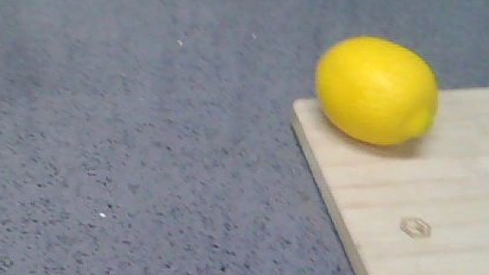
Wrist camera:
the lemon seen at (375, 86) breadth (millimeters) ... 77
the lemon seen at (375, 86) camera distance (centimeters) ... 37
